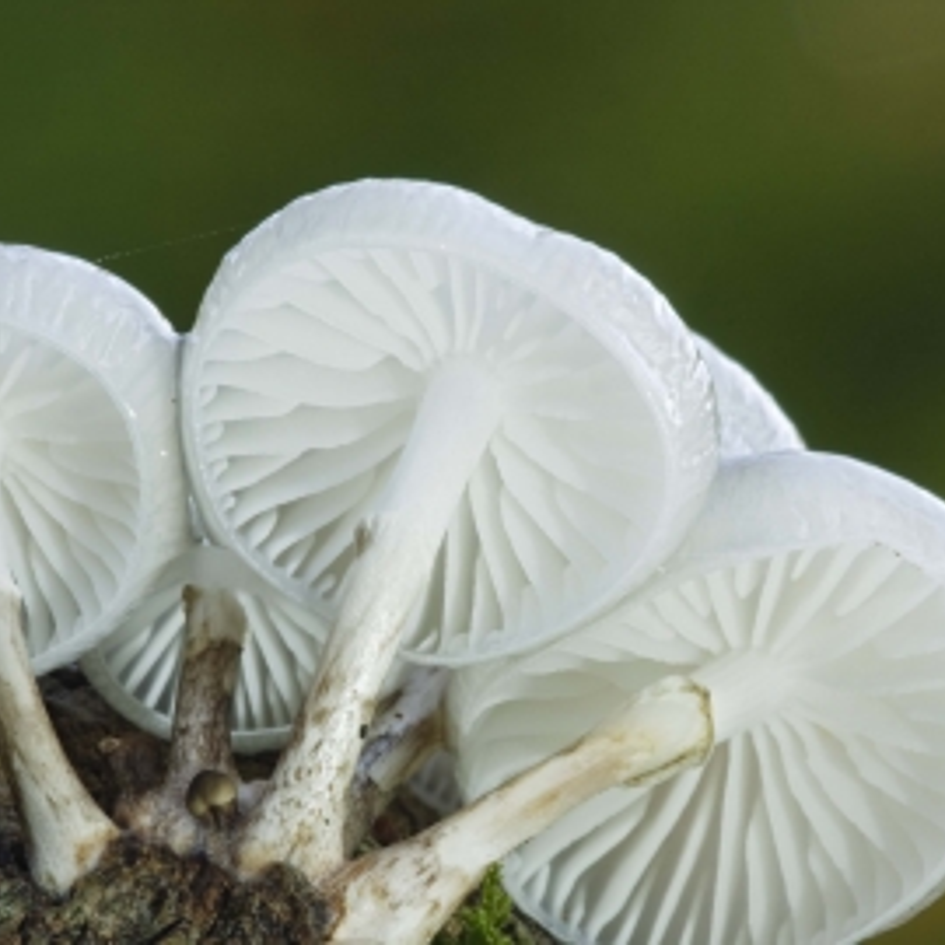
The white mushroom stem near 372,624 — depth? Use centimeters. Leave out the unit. 17.3
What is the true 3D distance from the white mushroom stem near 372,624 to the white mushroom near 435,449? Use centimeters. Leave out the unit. 1.5
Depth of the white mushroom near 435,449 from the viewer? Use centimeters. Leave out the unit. 17.5
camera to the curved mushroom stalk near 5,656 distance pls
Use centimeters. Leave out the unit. 17.4
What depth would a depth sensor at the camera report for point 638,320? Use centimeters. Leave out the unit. 16.4
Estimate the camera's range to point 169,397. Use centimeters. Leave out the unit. 17.6
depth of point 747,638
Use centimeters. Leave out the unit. 18.5
